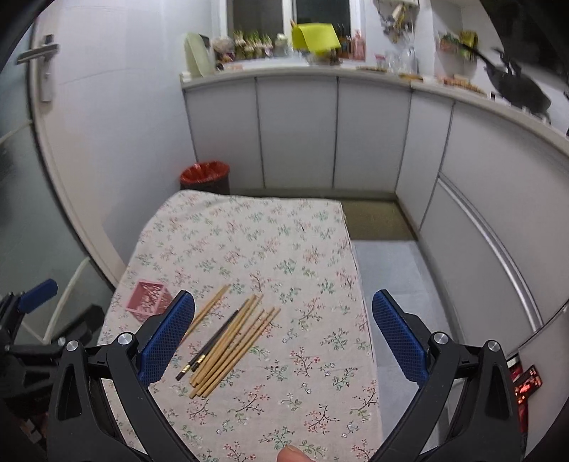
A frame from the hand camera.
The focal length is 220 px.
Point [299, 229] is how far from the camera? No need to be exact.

0.62 m

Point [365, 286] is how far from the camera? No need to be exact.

0.83 m

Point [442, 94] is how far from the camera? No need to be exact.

0.57 m

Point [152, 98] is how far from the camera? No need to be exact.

0.69 m

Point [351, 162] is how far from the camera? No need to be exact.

1.13 m

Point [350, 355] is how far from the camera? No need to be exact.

0.34 m

